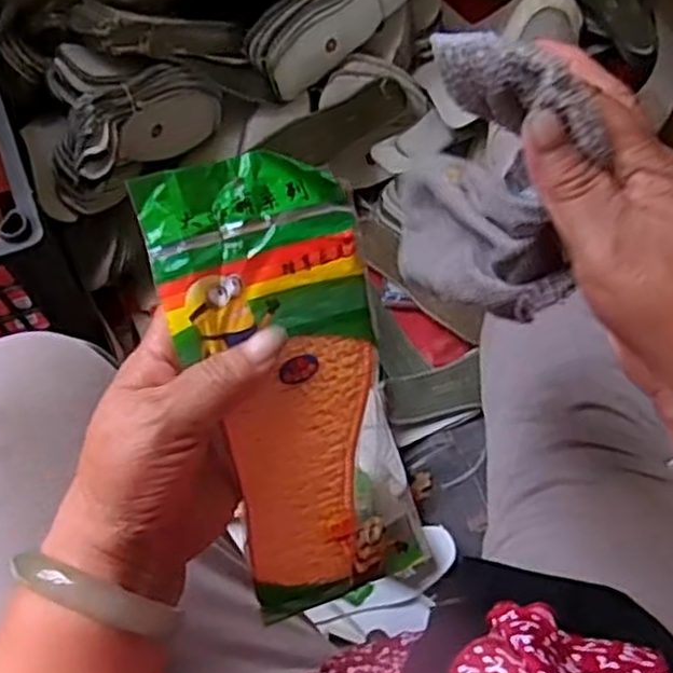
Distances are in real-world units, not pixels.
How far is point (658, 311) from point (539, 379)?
0.346 meters

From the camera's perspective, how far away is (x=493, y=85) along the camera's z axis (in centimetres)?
28.6

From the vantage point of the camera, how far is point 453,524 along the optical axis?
0.826 meters

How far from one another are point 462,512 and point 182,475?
590mm

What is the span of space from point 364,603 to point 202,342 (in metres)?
0.536

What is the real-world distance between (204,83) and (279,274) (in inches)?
24.83

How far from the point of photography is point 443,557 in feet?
2.484

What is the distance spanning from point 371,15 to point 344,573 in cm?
77.6

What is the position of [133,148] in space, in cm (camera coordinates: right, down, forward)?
(-22.4, -20.6, 85.4)

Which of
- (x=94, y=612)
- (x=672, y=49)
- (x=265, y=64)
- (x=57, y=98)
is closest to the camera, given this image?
(x=94, y=612)

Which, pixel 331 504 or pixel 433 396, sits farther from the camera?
pixel 433 396

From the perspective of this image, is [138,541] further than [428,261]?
No

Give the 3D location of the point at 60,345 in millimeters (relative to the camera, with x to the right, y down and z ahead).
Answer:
(-157, 5, 433)

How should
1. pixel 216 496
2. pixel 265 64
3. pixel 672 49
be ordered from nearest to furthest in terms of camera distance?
pixel 216 496 → pixel 265 64 → pixel 672 49

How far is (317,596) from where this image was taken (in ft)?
1.209

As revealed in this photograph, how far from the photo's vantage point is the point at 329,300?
0.322m

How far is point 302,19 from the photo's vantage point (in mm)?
919

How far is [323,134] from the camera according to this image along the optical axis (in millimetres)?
936

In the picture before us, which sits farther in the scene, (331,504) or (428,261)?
(428,261)

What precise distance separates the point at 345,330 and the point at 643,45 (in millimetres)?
869

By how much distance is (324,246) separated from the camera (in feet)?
1.048

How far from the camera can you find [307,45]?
3.027 feet

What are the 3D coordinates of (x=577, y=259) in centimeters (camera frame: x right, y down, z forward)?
(8.4, -2.7, 27.4)
